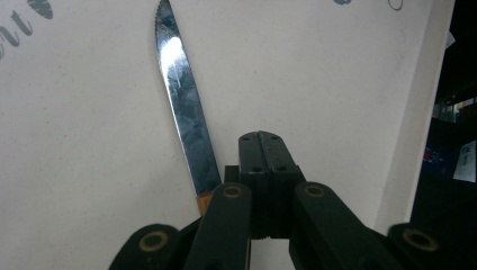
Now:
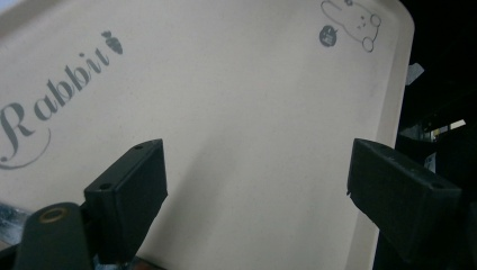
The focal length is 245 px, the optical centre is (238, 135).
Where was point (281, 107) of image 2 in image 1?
[276, 87]
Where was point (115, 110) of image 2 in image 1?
[40, 99]
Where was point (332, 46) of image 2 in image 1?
[347, 3]
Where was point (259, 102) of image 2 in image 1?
[245, 82]
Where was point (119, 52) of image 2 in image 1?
[48, 16]
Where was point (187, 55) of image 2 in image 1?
[146, 19]
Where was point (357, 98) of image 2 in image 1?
[378, 72]
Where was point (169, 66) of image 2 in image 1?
[120, 35]
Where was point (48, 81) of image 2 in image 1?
out of view
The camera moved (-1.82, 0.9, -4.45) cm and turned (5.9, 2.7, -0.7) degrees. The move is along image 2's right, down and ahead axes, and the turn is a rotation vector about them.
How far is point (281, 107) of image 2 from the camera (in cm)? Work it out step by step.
Same point in image 1: (276, 87)
Lens distortion: small
With the camera's turn undone = (276, 87) rotated by (-5.9, -2.7, 0.7) degrees = (264, 113)
Shift in x = 264 - 281 = -17 px
Pixels from centre = 264 - 238 = 26 px
Depth = (focal length * move right - pixels from centre * move ahead) / shift = (245 * (-1.82) - 26 * (-4.45)) / (-17) = (-445.9 - (-115.7)) / (-17) = -330.2 / (-17) = 19.4 cm
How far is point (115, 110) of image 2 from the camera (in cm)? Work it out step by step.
Same point in image 1: (40, 99)
Lens distortion: small
With the camera's turn undone = (40, 99) rotated by (-5.9, -2.7, 0.7) degrees = (23, 121)
Shift in x = 23 - 115 = -92 px
Pixels from centre = 23 - 238 = -215 px
Depth = (focal length * move right - pixels from centre * move ahead) / shift = (245 * (-1.82) - (-215) * (-4.45)) / (-92) = (-445.9 - 956.75) / (-92) = -1402.65 / (-92) = 15.2 cm
